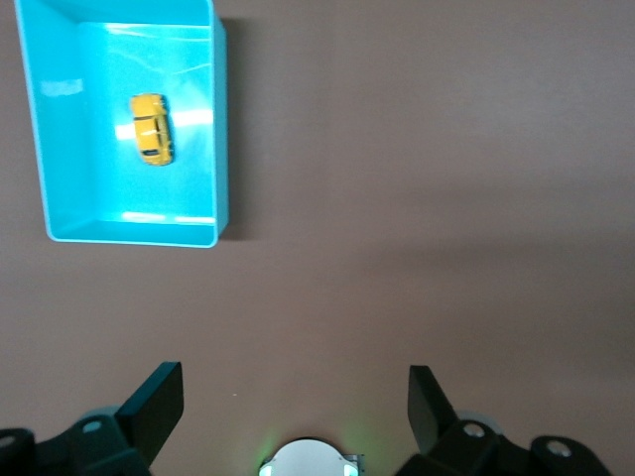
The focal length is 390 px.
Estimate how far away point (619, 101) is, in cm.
57.6
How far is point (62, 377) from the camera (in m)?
0.702
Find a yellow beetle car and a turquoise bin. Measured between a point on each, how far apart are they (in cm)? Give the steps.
Yellow beetle car: at (151, 128), depth ≈ 56.6 cm
Turquoise bin: at (220, 129), depth ≈ 54.7 cm
Offset across the image ≈ 10.9 cm
Depth offset = 56.6 - 54.7 = 1.9 cm
Straight-line distance = sqrt(offset across the image^2 + depth offset^2) = sqrt(10.9^2 + 1.9^2) = 11.1 cm
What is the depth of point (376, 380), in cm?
69.4
